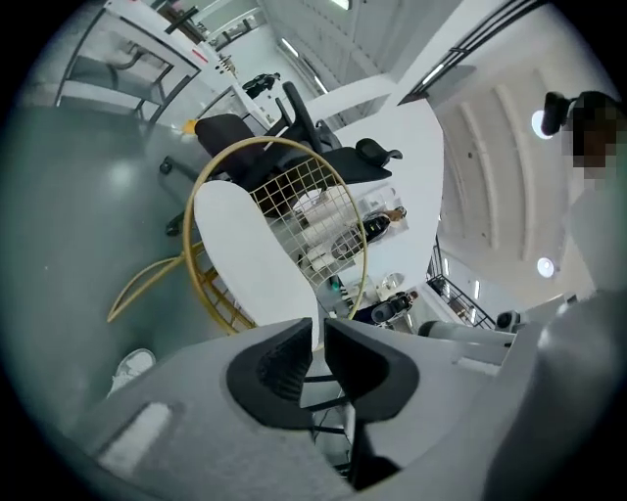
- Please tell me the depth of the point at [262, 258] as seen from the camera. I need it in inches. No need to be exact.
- Approximately 11 in.
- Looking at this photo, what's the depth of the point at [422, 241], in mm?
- Approximately 2745 mm.
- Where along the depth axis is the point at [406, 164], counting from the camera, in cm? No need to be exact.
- Approximately 231 cm.
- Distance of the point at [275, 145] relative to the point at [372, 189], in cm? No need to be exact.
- Approximately 249 cm.
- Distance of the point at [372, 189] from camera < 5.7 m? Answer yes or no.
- Yes.
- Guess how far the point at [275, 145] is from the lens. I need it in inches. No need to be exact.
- Approximately 15 in.
